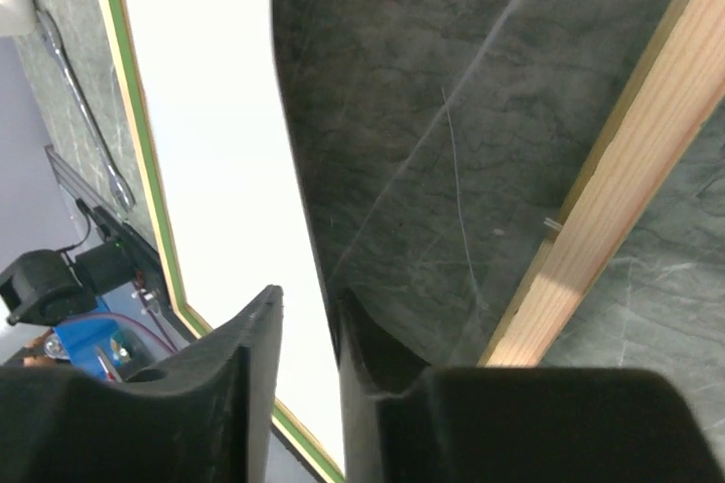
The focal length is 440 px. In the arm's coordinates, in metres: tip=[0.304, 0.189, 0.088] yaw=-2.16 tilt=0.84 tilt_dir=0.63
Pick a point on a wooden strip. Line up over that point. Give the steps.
Wooden strip: pixel (692, 60)
Spot straight below the gripper: (439, 212)
Offset right in the image ≈ 0.068 m
Offset up in the image ≈ 0.079 m
Image right, in the arm's axes = (cos(yaw), sin(yaw)) = (cos(-2.16), sin(-2.16)) = (-0.556, -0.831)
Image up, in the arm's axes = (-sin(yaw), cos(yaw)) = (0.831, -0.556)
Move = offset right × image right + offset up × image up = 0.068 × (-0.556, -0.831) + 0.079 × (0.831, -0.556) = (0.028, -0.100) m
Goal = tip + move = (0.304, 0.189) + (0.028, -0.100) = (0.332, 0.089) m
Length of the move = √(0.028² + (-0.100)²) = 0.104 m
Lined up to begin with (within 0.02 m)? 0.104 ≥ 0.02, so no
